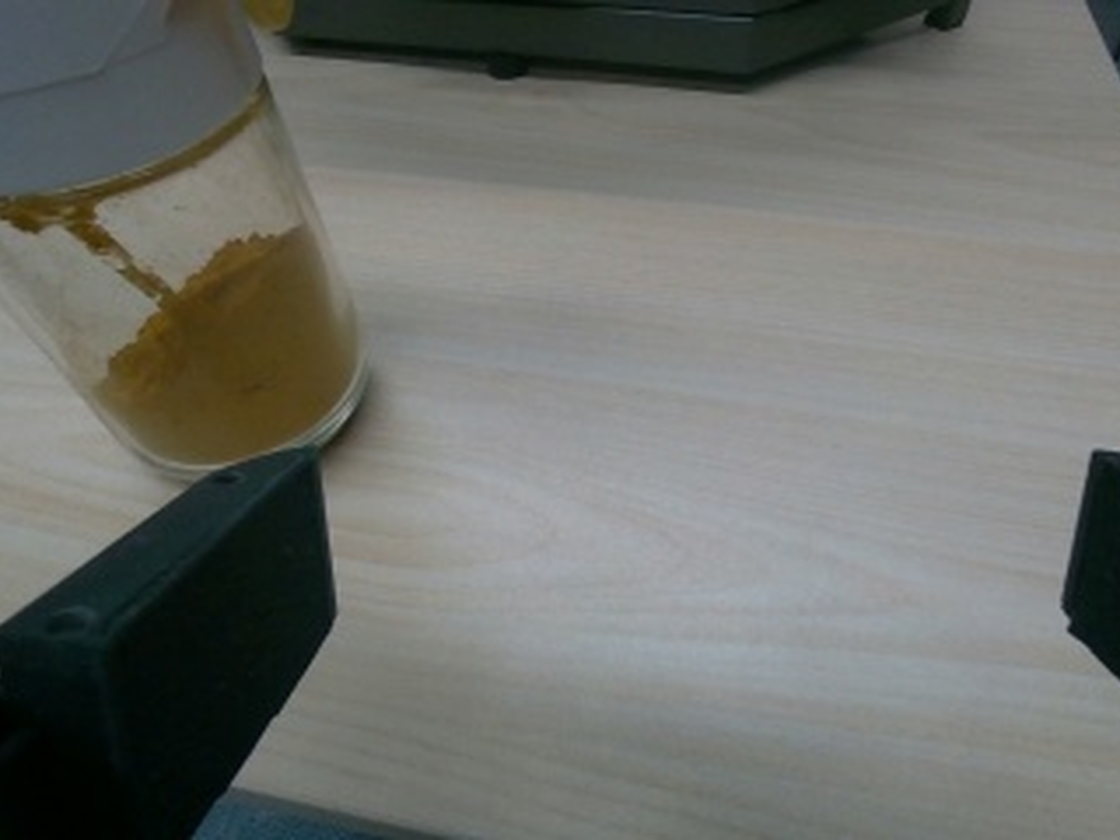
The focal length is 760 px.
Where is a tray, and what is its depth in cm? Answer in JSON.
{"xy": [621, 36], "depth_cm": 26.5}
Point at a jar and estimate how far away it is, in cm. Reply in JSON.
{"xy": [148, 264], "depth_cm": 11.6}
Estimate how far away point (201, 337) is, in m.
0.129
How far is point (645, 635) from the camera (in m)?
0.137
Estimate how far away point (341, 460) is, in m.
0.164
